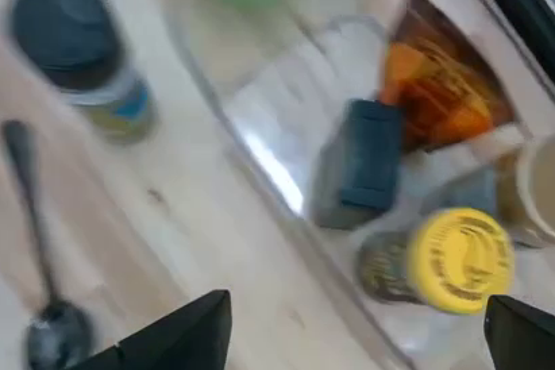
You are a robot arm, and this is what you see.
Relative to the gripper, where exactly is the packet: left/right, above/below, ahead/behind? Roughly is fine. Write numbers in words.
right six centimetres, up five centimetres, forward sixteen centimetres
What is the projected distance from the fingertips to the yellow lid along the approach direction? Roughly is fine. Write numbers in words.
nine centimetres
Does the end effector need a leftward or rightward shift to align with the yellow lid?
right
